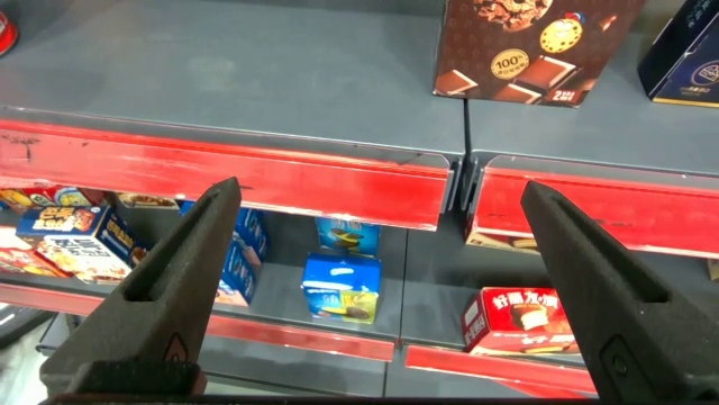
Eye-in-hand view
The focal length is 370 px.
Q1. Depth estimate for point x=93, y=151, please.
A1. 229 millimeters

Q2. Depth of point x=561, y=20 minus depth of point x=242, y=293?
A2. -355 millimeters

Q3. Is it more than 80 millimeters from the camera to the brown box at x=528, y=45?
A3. yes

